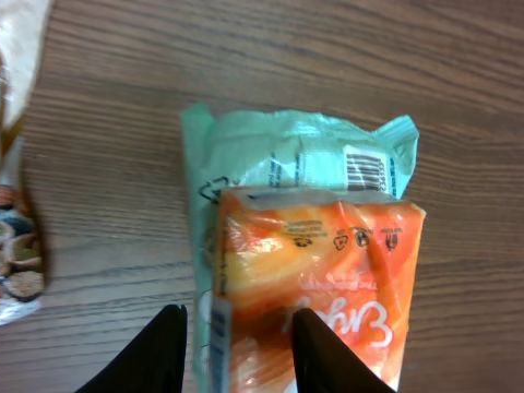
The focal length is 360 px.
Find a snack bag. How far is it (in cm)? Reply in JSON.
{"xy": [317, 247], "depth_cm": 9.0}
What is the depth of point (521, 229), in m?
0.271
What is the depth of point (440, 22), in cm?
21.7
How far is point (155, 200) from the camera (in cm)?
21.0
